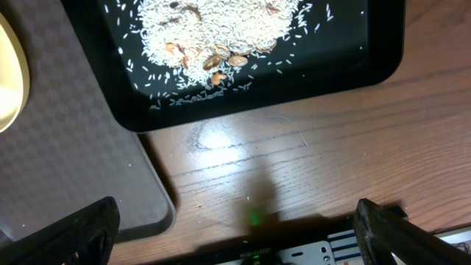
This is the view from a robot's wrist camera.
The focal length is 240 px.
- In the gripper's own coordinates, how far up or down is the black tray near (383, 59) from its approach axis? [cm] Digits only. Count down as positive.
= -4.0
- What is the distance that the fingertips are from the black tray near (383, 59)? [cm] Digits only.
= 21.8
